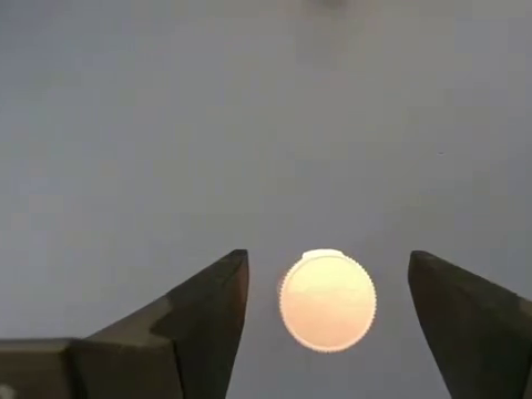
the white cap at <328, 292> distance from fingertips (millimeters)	14
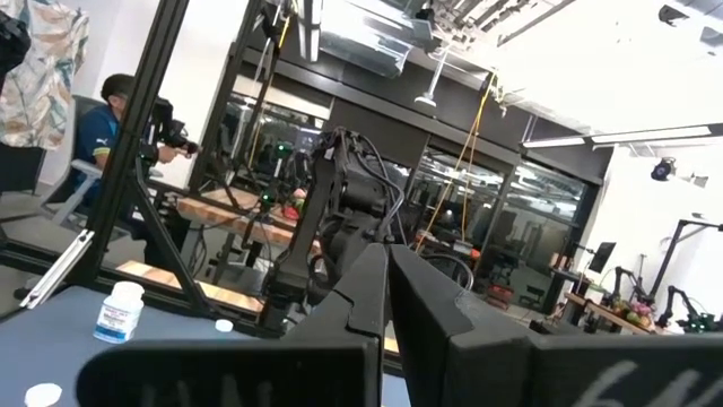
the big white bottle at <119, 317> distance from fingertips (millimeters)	428
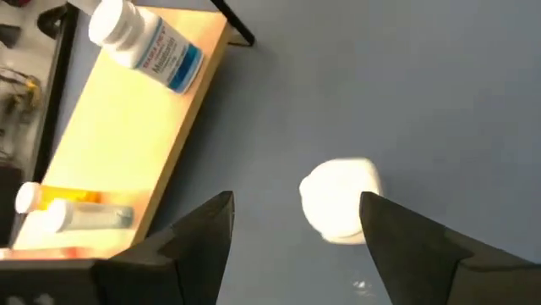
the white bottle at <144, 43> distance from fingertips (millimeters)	185
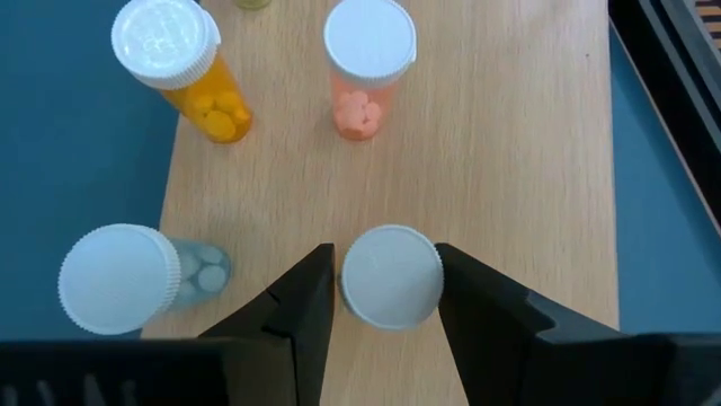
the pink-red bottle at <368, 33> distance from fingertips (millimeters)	70
